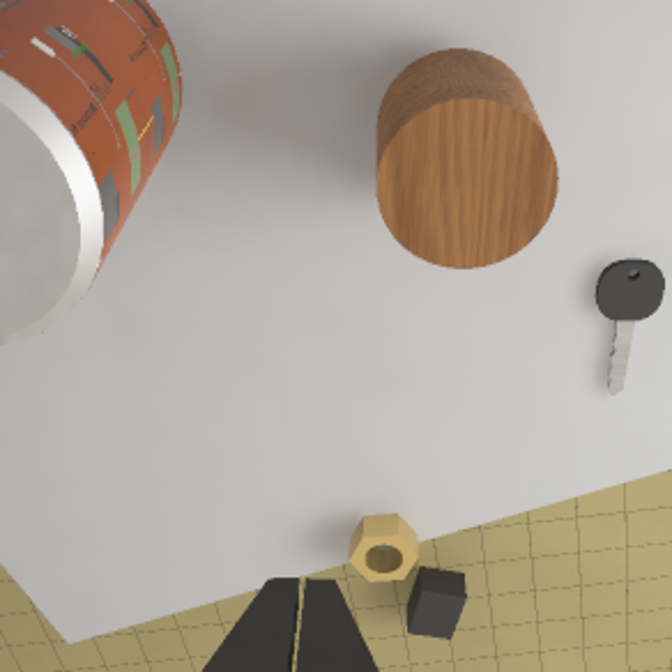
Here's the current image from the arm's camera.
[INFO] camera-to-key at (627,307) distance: 339 mm.
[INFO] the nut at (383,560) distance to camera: 405 mm.
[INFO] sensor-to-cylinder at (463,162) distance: 263 mm.
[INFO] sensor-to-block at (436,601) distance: 403 mm.
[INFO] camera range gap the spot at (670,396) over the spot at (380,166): 98 mm.
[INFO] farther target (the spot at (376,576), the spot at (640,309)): The spot at (376,576).
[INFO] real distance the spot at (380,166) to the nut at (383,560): 201 mm.
